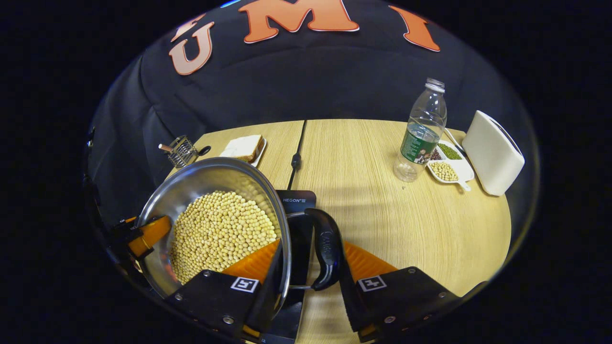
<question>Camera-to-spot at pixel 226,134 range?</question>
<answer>45.3cm.</answer>
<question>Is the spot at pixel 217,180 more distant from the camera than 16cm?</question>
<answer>Yes.</answer>
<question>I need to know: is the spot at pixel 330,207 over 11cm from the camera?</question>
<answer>Yes.</answer>
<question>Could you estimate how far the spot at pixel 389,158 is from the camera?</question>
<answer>27.2cm.</answer>
